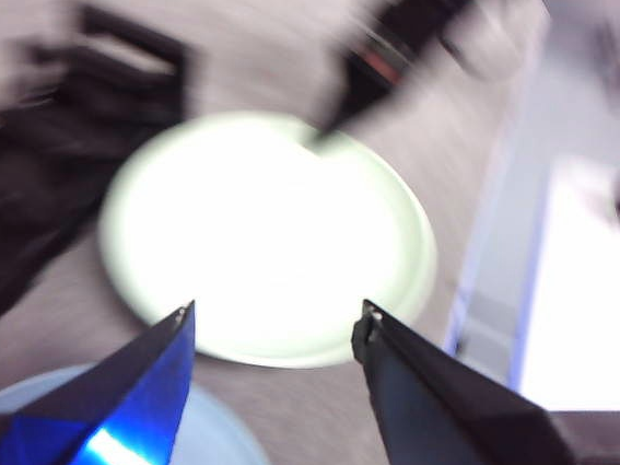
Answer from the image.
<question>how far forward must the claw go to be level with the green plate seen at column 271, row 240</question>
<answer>239 mm forward.</answer>
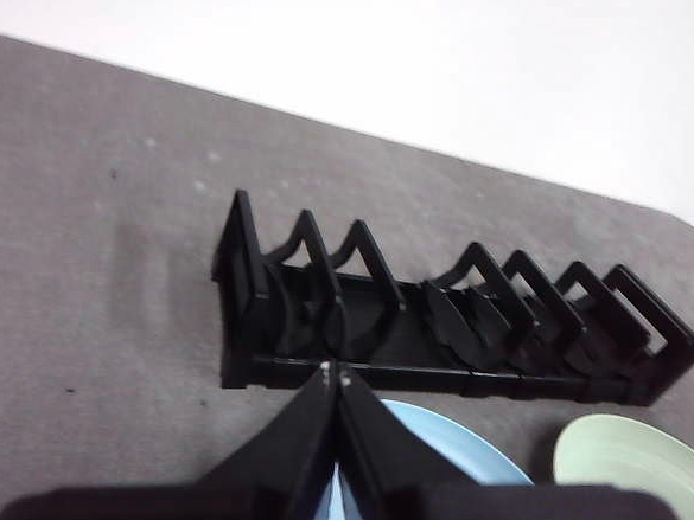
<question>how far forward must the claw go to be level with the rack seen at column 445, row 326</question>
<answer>299 mm forward.</answer>
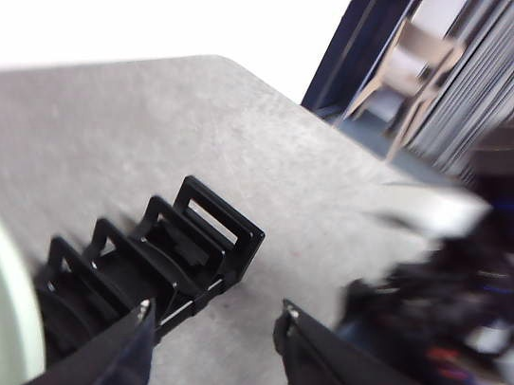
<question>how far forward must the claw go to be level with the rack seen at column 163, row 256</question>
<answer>321 mm forward.</answer>
